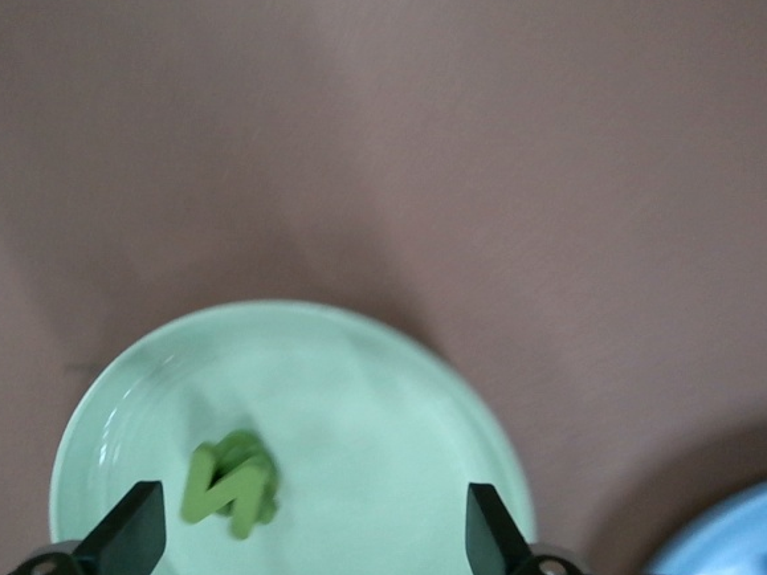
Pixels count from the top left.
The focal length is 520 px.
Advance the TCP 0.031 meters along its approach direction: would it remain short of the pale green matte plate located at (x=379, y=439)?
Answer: yes
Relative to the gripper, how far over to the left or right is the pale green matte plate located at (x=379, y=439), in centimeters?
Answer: 2.4 right
